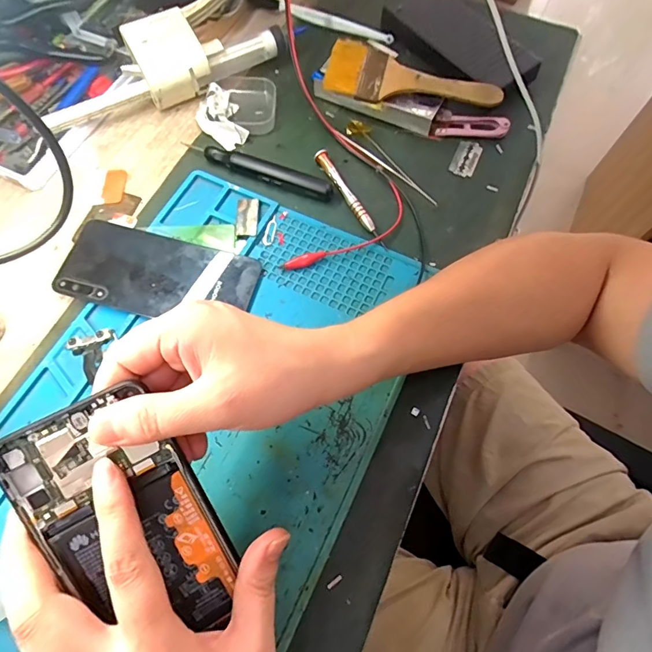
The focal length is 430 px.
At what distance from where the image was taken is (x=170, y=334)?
0.208 metres

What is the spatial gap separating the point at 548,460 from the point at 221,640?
1.432 feet

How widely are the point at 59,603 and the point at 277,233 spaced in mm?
283

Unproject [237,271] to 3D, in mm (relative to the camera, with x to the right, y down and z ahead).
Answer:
(-72, -45, 352)

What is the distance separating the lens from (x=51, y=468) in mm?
204

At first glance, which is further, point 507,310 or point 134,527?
point 507,310

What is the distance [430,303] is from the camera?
261mm

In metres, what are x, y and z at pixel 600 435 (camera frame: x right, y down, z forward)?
(0.425, 0.170, 0.665)

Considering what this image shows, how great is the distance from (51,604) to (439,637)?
40.4 cm

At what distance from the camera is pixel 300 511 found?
0.287 metres

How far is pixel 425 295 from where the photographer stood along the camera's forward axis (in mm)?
262

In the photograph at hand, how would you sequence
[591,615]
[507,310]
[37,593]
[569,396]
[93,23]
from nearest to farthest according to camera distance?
[37,593] < [507,310] < [591,615] < [93,23] < [569,396]

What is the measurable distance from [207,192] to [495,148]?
0.277 m

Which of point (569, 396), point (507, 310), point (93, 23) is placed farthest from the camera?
point (569, 396)

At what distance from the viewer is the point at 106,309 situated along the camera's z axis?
34.0 cm

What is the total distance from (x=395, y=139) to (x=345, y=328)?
10.08 inches

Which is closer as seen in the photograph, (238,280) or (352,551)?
(352,551)

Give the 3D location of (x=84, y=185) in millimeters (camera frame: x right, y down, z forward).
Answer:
(-220, -128, 392)

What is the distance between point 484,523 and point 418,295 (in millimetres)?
407

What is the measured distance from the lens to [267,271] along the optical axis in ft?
1.174

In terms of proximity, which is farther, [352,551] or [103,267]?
[103,267]

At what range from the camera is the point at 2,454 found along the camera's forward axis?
7.84 inches

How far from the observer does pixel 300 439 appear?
12.02 inches
